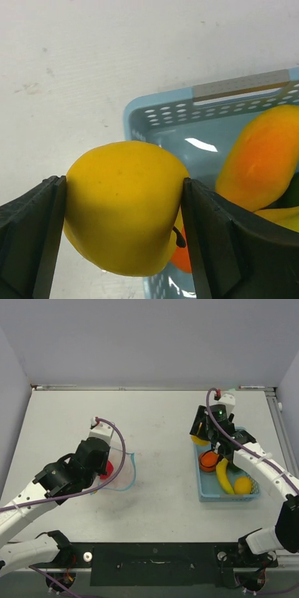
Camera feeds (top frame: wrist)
How wide is the yellow fruit at x=125, y=224 where the fingers would close on it? No need to be exact.
6 centimetres
How far apart, point to point, are the yellow fruit at x=125, y=224 and the basket at x=159, y=112? No need to be exact.
16 centimetres
Is it the basket at x=159, y=112 or the yellow fruit at x=125, y=224 that's farther from the camera?
the basket
